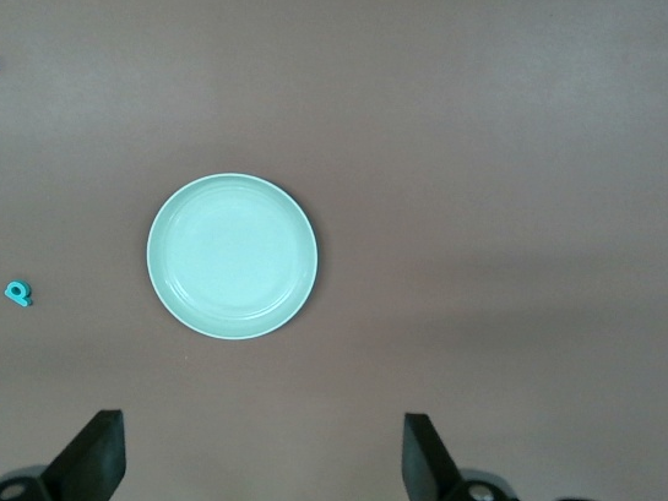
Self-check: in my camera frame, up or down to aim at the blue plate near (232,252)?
Up

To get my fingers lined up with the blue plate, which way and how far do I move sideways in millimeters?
67 millimetres left

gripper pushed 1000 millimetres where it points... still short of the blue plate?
Nope

